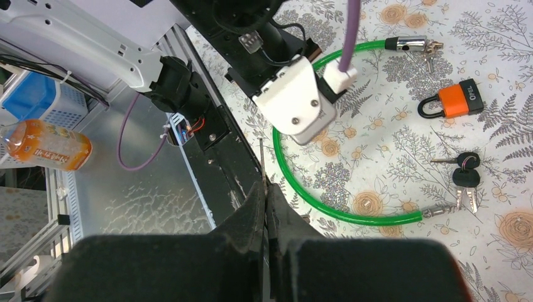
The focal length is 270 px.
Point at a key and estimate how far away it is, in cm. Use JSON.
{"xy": [469, 156], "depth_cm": 33.7}
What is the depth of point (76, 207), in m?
0.69
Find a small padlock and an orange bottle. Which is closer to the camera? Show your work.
Small padlock: at (459, 97), depth ≈ 35.8 cm
Orange bottle: at (45, 145), depth ≈ 63.0 cm
Compare the depths: 35.8 < 63.0
Closer: small padlock
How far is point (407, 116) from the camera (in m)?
0.40
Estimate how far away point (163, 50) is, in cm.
72.0
